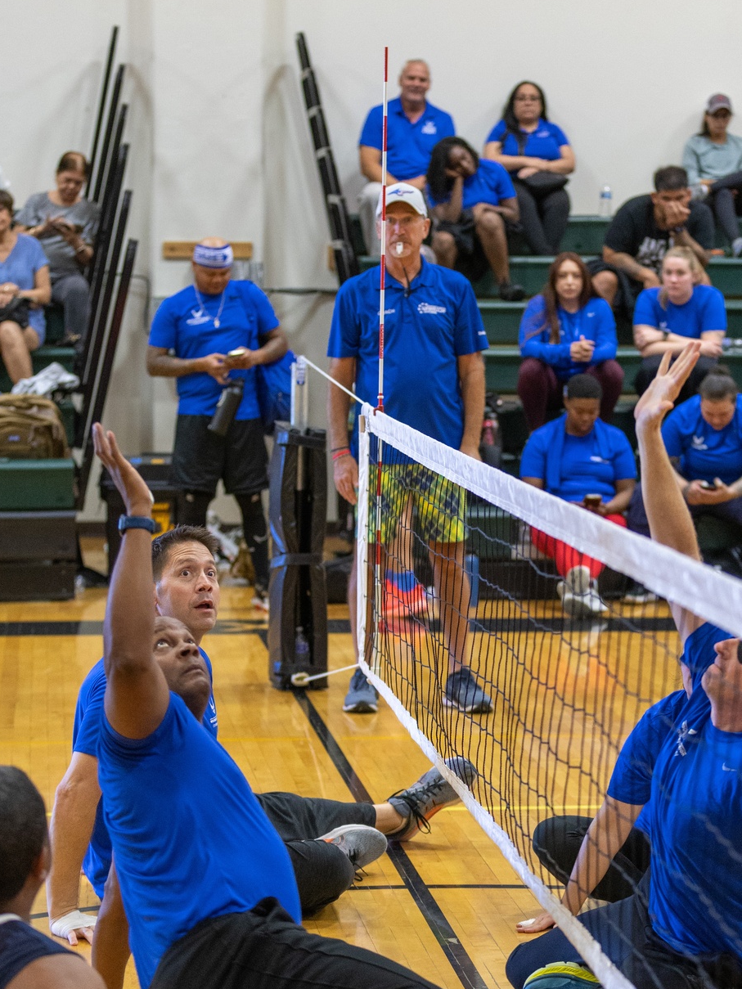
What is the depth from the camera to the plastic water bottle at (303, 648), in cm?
1275.0
